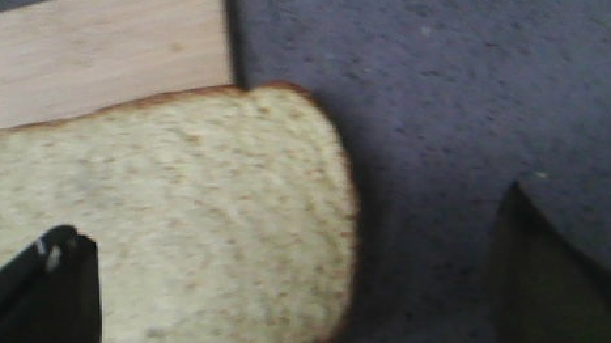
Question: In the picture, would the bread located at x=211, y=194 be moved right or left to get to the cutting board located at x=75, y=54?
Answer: left

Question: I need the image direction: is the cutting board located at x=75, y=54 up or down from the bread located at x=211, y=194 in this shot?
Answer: up

